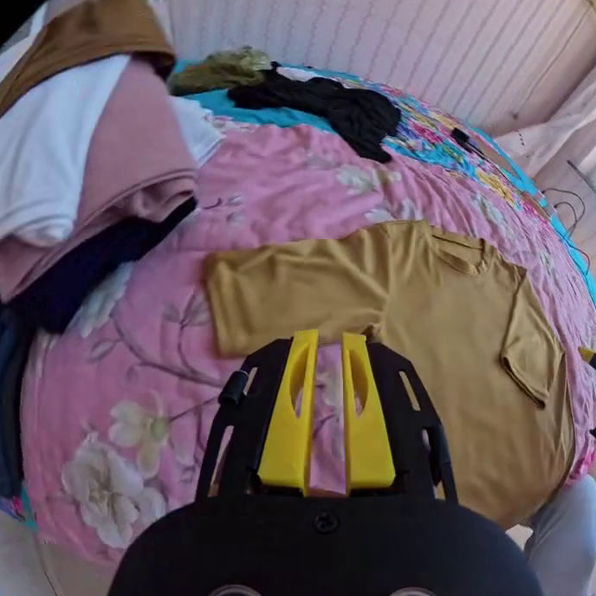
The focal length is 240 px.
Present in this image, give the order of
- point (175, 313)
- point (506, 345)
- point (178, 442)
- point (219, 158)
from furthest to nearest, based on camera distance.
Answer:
1. point (219, 158)
2. point (506, 345)
3. point (175, 313)
4. point (178, 442)

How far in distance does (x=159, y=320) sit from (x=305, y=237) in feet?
0.667

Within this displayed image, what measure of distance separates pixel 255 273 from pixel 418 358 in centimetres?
21.9

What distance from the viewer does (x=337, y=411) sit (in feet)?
0.715

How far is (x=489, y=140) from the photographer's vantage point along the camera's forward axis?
3.509 feet

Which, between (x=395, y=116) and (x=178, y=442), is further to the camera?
(x=395, y=116)

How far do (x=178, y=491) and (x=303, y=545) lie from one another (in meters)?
0.203

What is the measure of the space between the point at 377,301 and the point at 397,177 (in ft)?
1.048

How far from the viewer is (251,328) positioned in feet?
0.804

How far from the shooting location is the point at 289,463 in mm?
59

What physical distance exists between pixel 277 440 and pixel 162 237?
0.306 metres

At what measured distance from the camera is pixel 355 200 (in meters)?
0.394

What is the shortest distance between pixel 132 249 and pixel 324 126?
1.751ft

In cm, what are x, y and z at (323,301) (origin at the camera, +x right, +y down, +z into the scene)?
(2.9, 0.4, 27.5)

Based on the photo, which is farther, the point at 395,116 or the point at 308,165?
the point at 395,116

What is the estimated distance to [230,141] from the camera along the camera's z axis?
0.422 meters

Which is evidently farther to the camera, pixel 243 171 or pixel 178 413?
pixel 243 171

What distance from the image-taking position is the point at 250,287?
0.896ft

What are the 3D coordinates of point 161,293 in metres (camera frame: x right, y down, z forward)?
(-0.155, -0.009, 0.257)

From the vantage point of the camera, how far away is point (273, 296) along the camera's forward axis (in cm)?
27.0

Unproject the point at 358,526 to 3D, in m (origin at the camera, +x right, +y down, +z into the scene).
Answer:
(0.011, 0.049, 0.037)

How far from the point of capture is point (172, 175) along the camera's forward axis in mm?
190

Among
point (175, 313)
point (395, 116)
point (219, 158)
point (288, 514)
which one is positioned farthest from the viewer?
point (395, 116)
